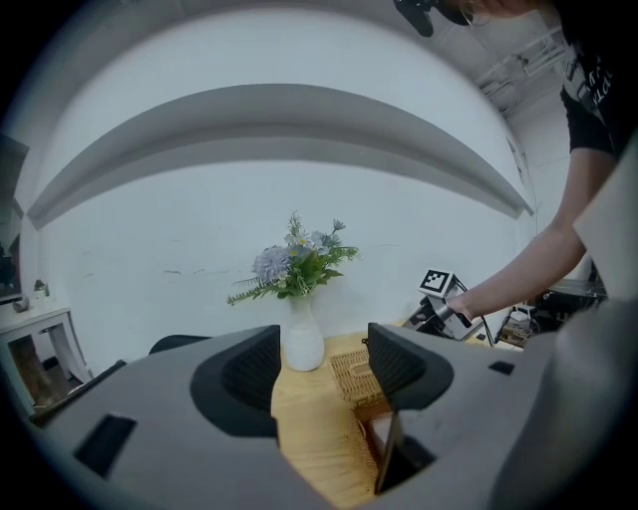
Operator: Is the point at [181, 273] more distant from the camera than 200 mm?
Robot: Yep
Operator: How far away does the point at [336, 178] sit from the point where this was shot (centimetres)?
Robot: Roughly 47 cm
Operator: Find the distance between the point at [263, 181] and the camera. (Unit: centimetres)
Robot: Roughly 42 cm
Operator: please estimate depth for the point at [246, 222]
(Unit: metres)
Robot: Roughly 0.41 m
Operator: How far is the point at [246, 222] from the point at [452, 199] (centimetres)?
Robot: Roughly 92 cm
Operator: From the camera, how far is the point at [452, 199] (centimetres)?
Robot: Roughly 60 cm
